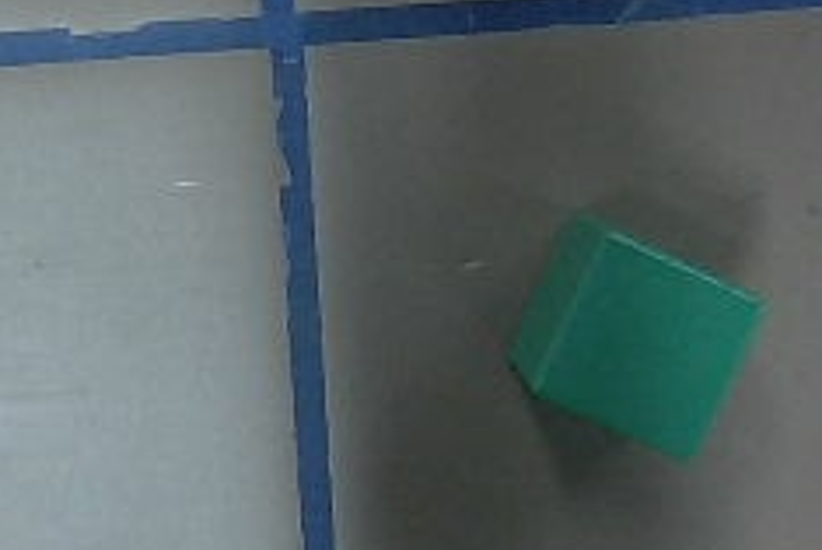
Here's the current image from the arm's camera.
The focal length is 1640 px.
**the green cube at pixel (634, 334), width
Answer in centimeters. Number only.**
5.8

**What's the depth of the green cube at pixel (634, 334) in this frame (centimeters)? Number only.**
44.0

